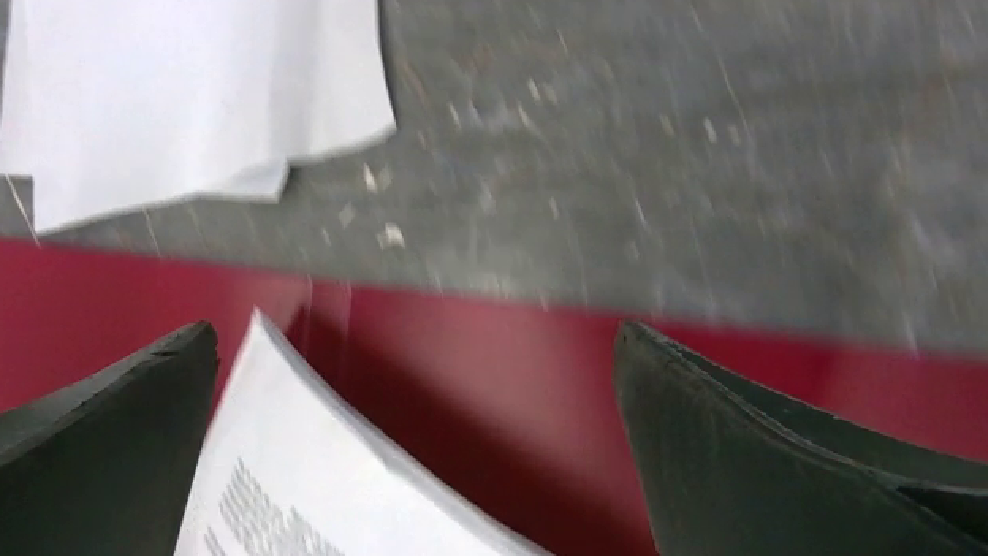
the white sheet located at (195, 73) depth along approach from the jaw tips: 18 cm
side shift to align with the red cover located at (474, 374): 2 cm right
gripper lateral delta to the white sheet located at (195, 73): 10 cm left
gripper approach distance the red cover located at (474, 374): 4 cm
